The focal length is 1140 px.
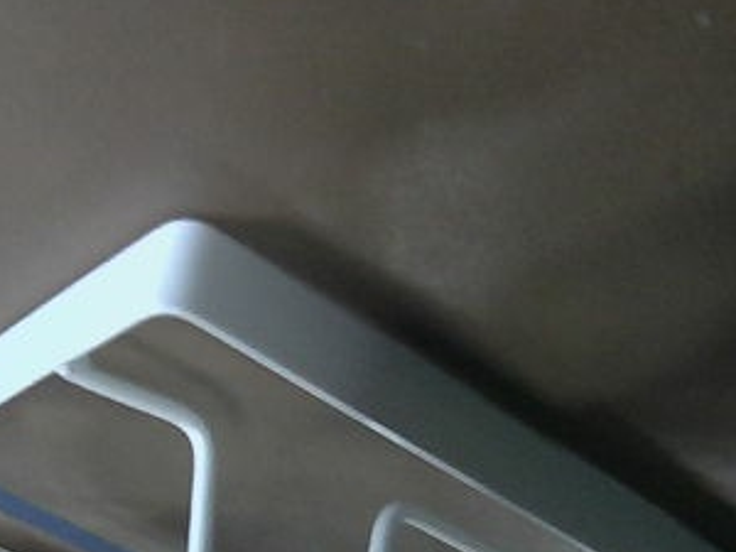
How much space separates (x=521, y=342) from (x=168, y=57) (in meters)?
0.065

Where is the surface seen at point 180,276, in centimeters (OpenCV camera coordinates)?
(-2.3, 0.0, 14.0)

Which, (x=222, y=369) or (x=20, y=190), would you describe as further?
(x=222, y=369)

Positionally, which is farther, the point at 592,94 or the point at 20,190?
the point at 20,190

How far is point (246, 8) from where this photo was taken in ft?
0.390

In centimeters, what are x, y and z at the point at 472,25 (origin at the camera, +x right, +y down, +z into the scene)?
(1.0, -2.5, 11.8)

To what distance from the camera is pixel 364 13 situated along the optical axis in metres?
0.118

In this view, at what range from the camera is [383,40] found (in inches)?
4.74

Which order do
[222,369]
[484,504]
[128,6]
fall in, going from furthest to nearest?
1. [484,504]
2. [222,369]
3. [128,6]

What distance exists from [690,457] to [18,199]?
0.109m

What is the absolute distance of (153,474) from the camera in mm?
209

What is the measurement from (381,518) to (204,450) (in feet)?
0.114

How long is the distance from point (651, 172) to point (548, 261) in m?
0.020

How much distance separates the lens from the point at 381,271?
0.151 meters

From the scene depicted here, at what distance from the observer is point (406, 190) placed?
0.138 m

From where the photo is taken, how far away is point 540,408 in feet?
0.572

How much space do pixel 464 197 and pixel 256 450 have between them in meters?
0.076

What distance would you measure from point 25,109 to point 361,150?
0.040 m

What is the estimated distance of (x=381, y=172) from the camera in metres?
0.137

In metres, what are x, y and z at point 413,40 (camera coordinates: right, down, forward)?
(0.005, -0.024, 0.120)

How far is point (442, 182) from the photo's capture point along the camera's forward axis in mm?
137

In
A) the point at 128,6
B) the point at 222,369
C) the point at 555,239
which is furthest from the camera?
the point at 222,369

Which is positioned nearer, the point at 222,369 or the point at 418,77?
the point at 418,77
